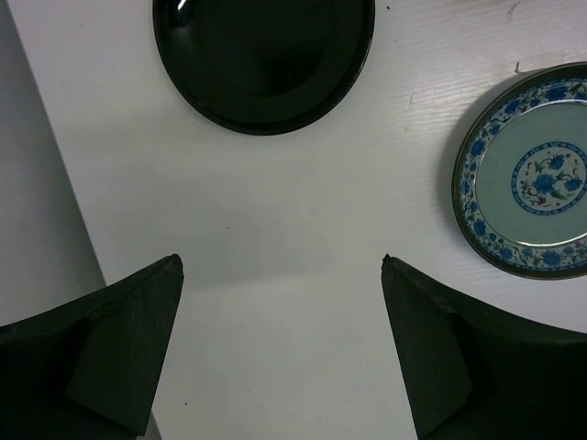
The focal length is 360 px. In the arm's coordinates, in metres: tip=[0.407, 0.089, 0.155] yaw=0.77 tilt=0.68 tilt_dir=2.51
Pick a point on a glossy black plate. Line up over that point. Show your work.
Glossy black plate: at (264, 60)
Going straight down, the gripper lands at: (311, 207)
Error right in the image: about -0.031 m
Error up in the image: about 0.107 m
Image right, in the arm's axes = (cos(yaw), sin(yaw)) = (cos(0.77), sin(0.77)) = (0.718, 0.696)
Image up, in the arm's axes = (-sin(yaw), cos(yaw)) = (-0.696, 0.718)
Move = error right * image right + error up * image up = -0.031 * (0.718, 0.696) + 0.107 * (-0.696, 0.718) = (-0.097, 0.055) m
Target = tip + move = (0.407, 0.089) + (-0.097, 0.055) = (0.310, 0.144) m
Length of the move = sqrt((-0.097)^2 + 0.055^2) = 0.112 m
Lined up already (within 0.02 m)? 0.112 >= 0.02, so no
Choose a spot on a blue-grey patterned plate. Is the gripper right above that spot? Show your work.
Blue-grey patterned plate: at (527, 179)
Going straight down, the gripper lands at: (311, 207)
Error right in the image: about 0.159 m
Error up in the image: about 0.022 m
Image right, in the arm's axes = (cos(yaw), sin(yaw)) = (cos(0.77), sin(0.77)) = (0.718, 0.696)
Image up, in the arm's axes = (-sin(yaw), cos(yaw)) = (-0.696, 0.718)
Move = error right * image right + error up * image up = 0.159 * (0.718, 0.696) + 0.022 * (-0.696, 0.718) = (0.099, 0.126) m
Target = tip + move = (0.407, 0.089) + (0.099, 0.126) = (0.506, 0.215) m
Length of the move = sqrt(0.099^2 + 0.126^2) = 0.160 m
Lined up (within 0.02 m)? 0.160 >= 0.02, so no
